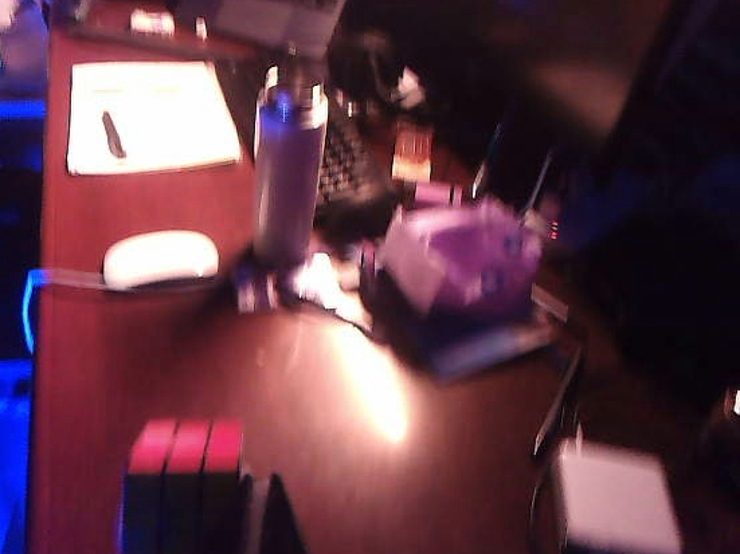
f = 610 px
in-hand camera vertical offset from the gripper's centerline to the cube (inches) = 7.2 down
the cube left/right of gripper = left
